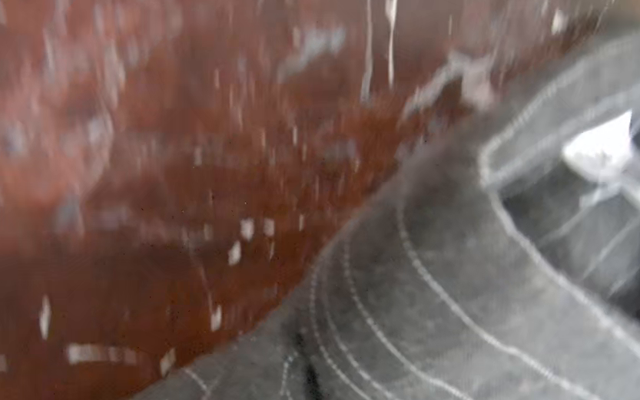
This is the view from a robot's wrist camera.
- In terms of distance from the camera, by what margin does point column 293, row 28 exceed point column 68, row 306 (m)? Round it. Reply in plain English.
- The additional distance from the camera to point column 293, row 28, beyond point column 68, row 306, is 0.03 meters.
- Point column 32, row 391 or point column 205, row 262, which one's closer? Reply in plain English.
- Of point column 205, row 262 and point column 32, row 391, nearest the camera position is point column 32, row 391.
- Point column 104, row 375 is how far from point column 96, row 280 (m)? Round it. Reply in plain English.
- The segment joining point column 96, row 280 and point column 104, row 375 has a length of 0.02 meters.
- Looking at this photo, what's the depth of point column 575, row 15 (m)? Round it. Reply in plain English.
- Along the camera's viewing axis, point column 575, row 15 is 0.20 meters out.
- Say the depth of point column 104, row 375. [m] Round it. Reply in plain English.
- Point column 104, row 375 lies at roughly 0.10 meters from the camera.
